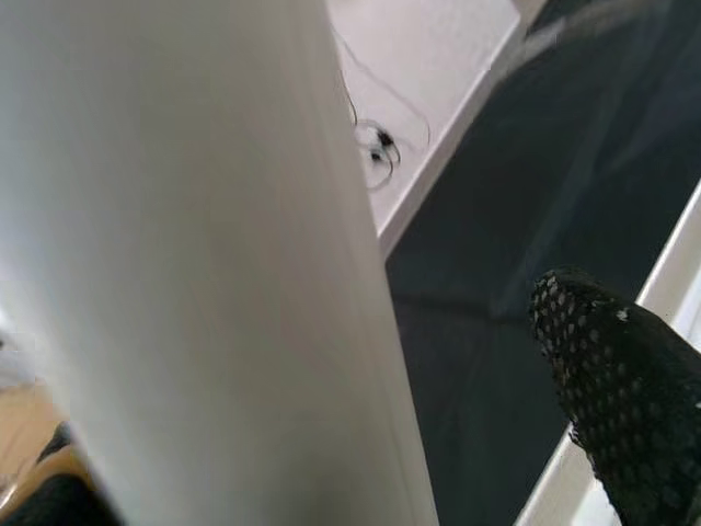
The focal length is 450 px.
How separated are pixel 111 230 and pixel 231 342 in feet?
0.065

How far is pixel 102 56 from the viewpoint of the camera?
4.6 cm

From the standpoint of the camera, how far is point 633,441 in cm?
6.4

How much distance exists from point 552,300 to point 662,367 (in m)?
0.027

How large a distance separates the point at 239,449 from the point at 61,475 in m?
0.026

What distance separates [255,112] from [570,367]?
68mm

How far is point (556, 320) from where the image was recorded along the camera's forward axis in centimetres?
8.6

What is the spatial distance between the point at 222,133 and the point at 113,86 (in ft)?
0.040

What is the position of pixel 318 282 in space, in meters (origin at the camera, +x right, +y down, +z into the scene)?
(-0.004, 0.003, 0.064)

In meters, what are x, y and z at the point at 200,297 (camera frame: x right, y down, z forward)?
(-0.018, 0.005, 0.055)

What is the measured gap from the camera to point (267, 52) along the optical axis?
56 mm

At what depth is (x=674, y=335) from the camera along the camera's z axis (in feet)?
0.236

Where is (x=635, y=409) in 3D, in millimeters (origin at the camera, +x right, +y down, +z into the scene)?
(42, 22, 64)

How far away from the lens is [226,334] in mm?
57

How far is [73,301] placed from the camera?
0.053 meters

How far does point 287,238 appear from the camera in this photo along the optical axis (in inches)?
2.35

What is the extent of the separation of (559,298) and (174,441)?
0.073m

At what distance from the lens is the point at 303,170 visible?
6.1 centimetres
